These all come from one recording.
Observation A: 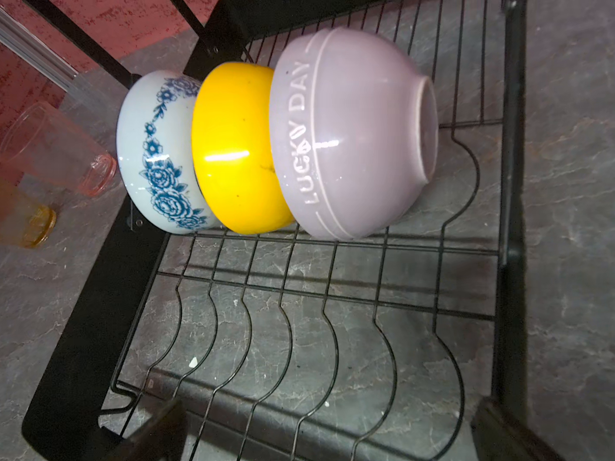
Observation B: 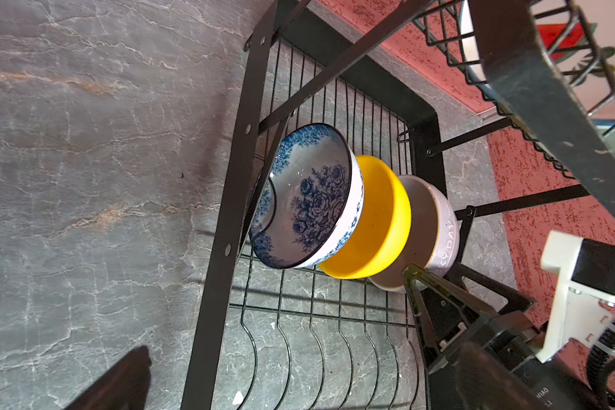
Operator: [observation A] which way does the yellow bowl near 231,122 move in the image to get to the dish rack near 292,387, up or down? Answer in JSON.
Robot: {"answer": "down"}
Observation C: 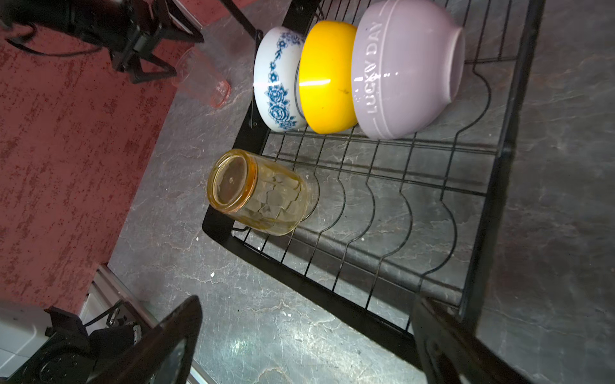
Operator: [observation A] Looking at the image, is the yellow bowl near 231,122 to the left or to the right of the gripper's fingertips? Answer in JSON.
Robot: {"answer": "left"}
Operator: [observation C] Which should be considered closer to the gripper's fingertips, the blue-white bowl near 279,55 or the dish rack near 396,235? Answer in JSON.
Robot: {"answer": "dish rack"}
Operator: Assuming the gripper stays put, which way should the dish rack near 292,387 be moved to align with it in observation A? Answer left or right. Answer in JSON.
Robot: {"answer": "right"}
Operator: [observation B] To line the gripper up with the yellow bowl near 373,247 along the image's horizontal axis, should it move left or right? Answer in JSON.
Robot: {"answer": "right"}
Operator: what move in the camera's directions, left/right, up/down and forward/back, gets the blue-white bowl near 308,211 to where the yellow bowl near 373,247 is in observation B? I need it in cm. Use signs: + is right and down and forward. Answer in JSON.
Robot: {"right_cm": 5.2, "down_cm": 2.4, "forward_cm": -4.6}
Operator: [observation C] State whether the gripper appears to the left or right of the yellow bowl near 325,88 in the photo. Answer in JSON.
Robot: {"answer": "left"}
